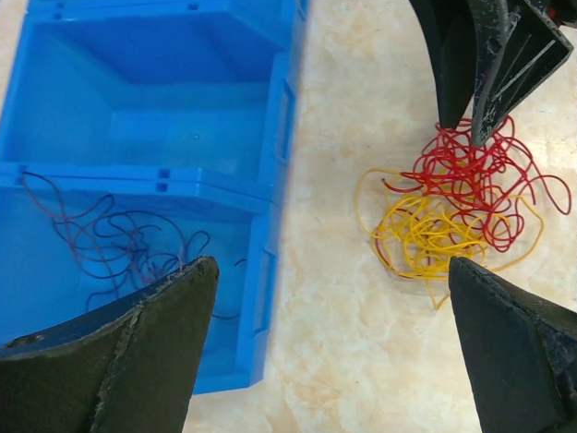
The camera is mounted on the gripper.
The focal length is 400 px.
<question>Point to any bin.</question>
<answer>(270, 208)</answer>
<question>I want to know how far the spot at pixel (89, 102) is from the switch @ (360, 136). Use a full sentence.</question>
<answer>I can't spot any switch.</answer>
